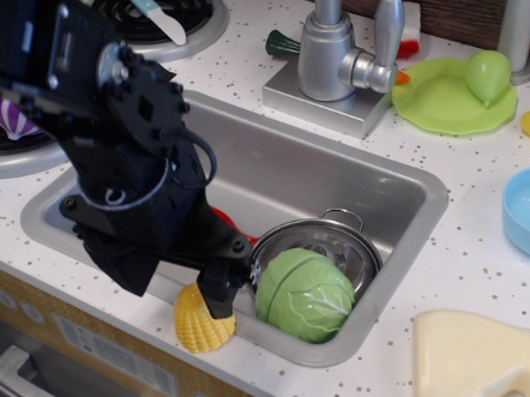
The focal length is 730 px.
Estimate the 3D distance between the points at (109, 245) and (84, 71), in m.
0.147
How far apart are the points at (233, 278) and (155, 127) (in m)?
0.102
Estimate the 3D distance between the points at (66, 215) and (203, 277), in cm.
7.5
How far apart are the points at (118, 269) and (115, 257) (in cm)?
1.1
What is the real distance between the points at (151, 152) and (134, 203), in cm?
2.7
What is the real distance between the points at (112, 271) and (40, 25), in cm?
18.2
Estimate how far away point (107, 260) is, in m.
0.371
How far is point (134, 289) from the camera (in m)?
0.403
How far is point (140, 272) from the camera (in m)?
0.406
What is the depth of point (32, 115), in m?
0.277
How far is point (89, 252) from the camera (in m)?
0.370
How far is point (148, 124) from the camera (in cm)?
28.2
